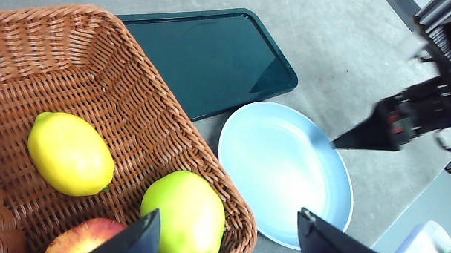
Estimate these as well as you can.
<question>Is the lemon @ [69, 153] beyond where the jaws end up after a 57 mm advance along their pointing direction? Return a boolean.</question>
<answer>true</answer>
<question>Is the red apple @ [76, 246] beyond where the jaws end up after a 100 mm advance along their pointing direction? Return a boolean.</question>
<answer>false</answer>
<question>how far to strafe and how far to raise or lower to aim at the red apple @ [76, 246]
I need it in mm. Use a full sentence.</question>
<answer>Aligning the claw with the red apple @ [76, 246] in the gripper's frame takes 103 mm left and 67 mm down.</answer>
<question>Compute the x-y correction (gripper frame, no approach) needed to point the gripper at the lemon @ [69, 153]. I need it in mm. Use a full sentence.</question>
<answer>The alignment correction needed for the lemon @ [69, 153] in the tool frame is 126 mm left and 23 mm down.</answer>
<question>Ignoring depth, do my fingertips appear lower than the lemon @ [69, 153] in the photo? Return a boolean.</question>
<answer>True.</answer>
